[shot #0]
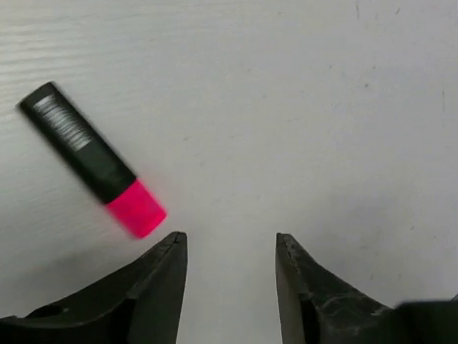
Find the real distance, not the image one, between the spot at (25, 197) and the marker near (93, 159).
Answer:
1.7 inches
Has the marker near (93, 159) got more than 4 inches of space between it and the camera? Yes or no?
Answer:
yes
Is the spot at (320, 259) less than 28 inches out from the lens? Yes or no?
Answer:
yes
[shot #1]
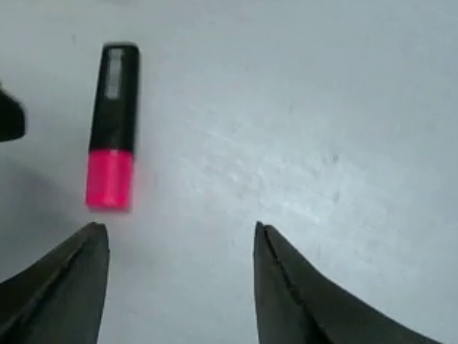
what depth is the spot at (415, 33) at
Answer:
13.9 inches
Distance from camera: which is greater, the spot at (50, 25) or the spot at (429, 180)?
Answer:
the spot at (50, 25)
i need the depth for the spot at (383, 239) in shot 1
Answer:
12.9 inches
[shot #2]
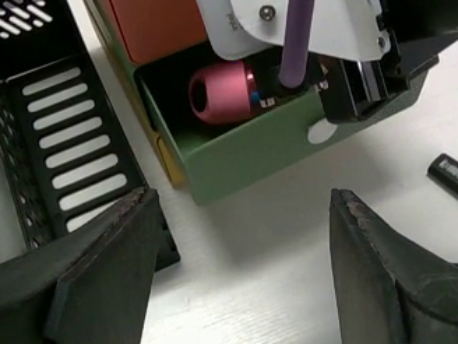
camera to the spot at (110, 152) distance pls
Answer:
19.5 inches
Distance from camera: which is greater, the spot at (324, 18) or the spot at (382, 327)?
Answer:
the spot at (324, 18)
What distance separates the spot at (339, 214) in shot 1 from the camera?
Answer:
13.2 inches
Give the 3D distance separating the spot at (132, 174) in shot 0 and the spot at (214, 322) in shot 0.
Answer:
5.2 inches
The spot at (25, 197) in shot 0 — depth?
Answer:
8.7 inches
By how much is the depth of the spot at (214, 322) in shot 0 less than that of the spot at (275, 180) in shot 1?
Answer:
2.0 inches
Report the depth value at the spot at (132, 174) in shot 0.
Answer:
9.5 inches
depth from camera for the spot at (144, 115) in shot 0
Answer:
10.2 inches
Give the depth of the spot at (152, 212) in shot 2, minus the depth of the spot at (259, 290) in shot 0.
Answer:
-6.6 inches
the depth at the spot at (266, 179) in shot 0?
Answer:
12.3 inches
